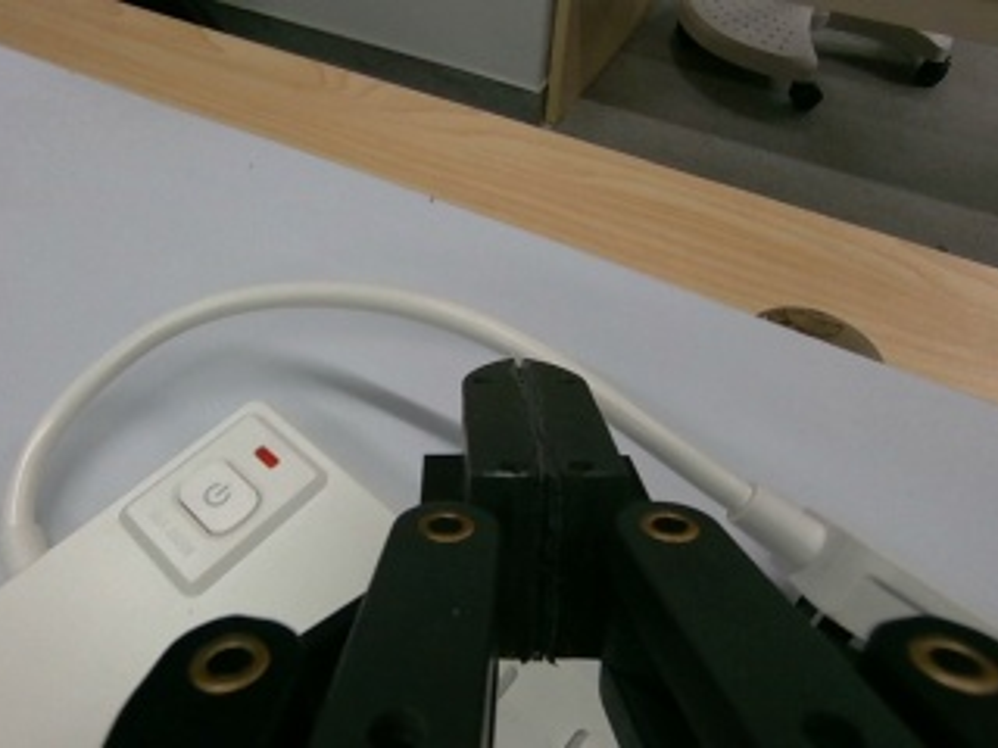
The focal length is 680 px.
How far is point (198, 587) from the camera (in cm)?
13.8
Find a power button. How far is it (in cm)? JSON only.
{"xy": [219, 500], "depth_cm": 14.9}
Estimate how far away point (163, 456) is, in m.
0.188
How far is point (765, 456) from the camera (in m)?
0.190
